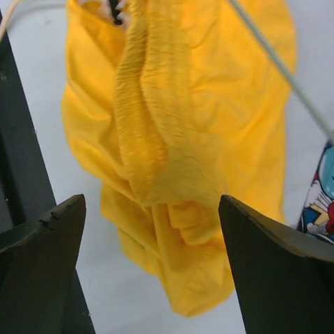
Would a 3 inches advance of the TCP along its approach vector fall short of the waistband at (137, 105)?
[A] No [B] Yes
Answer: [B] Yes
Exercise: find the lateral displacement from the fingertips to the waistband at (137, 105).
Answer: Left: 0.5 inches.
